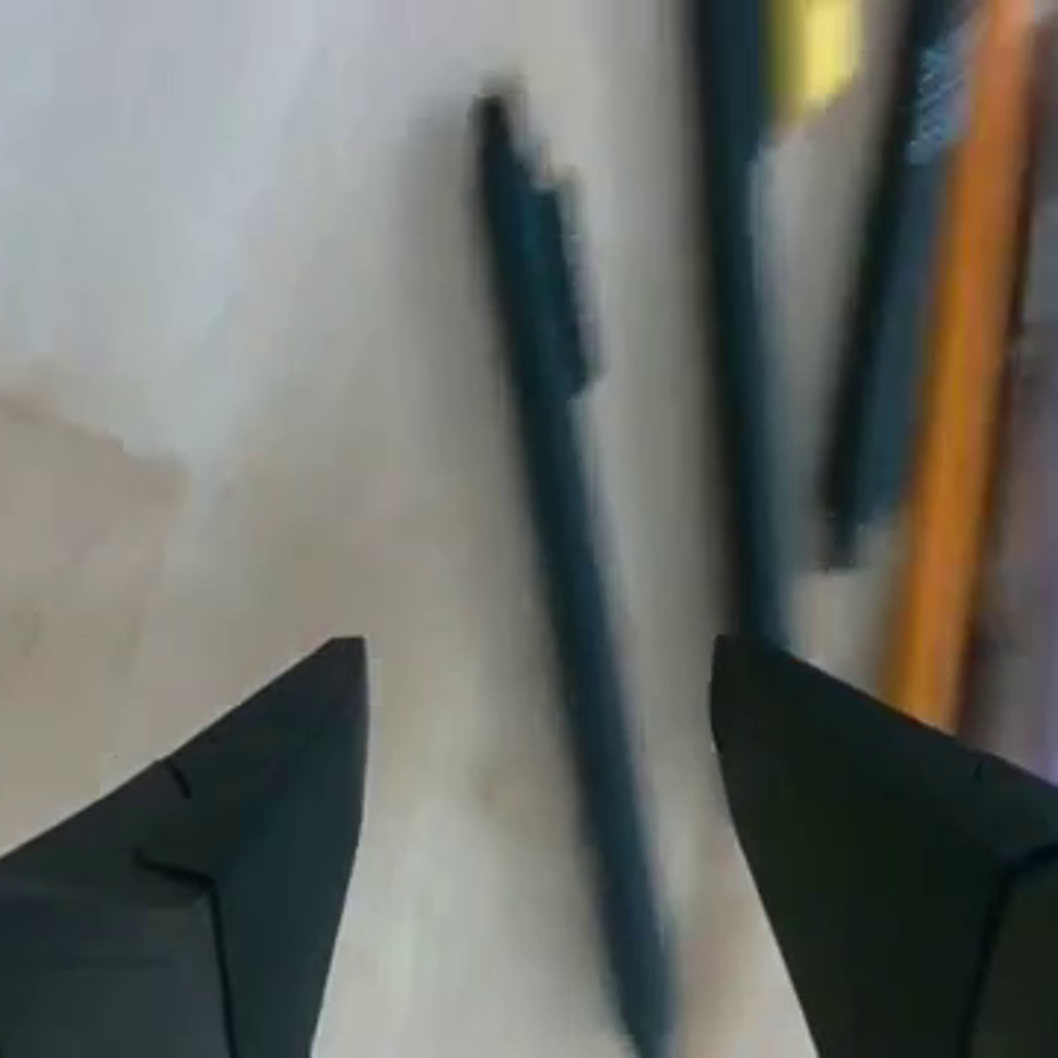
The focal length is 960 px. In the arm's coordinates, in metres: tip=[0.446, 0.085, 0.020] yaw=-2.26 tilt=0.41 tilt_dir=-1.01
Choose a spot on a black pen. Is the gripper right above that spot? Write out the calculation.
Black pen: pixel (571, 589)
Going straight down, the gripper lands at: (525, 666)
Gap right in the picture ≈ 0.006 m
Gap up in the picture ≈ 0.011 m
Picture right, in the arm's axes = (cos(yaw), sin(yaw)) = (cos(-2.26), sin(-2.26)) = (-0.636, -0.772)
Picture up, in the arm's axes = (-sin(yaw), cos(yaw)) = (0.772, -0.636)
Move = gap right × picture right + gap up × picture up = 0.006 × (-0.636, -0.772) + 0.011 × (0.772, -0.636) = (0.005, -0.012) m
Goal = tip + move = (0.446, 0.085) + (0.005, -0.012) = (0.451, 0.073) m
Distance to move = √(0.005² + (-0.012)²) = 0.013 m
Lined up (within 0.02 m)? 0.013 < 0.02, so yes
